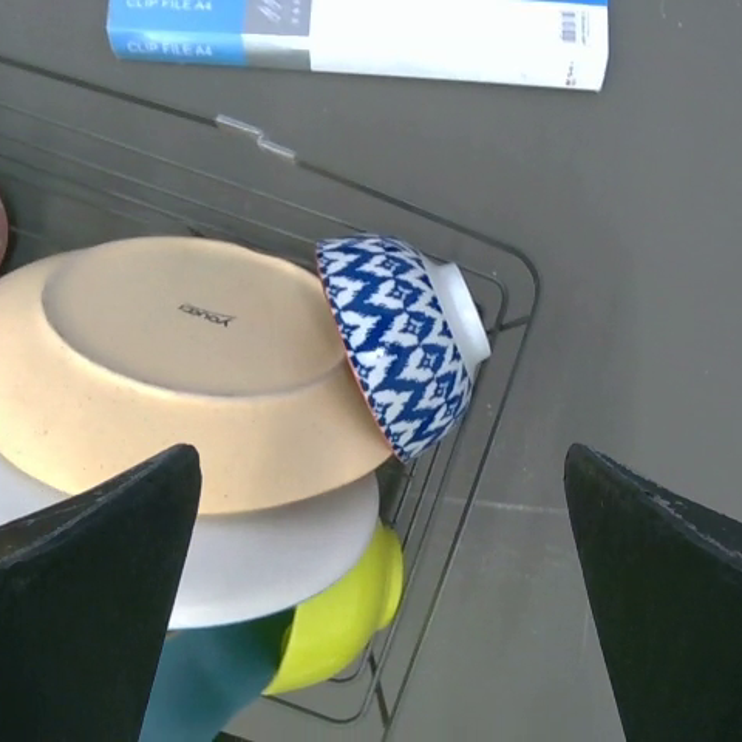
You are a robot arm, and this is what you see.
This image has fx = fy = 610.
What's the span of the patterned bowl @ <405, 316> along its longest direction? -> 3.7 inches
Between the patterned bowl @ <405, 316> and the rack @ <90, 163>, what's closest to the camera? -> The patterned bowl
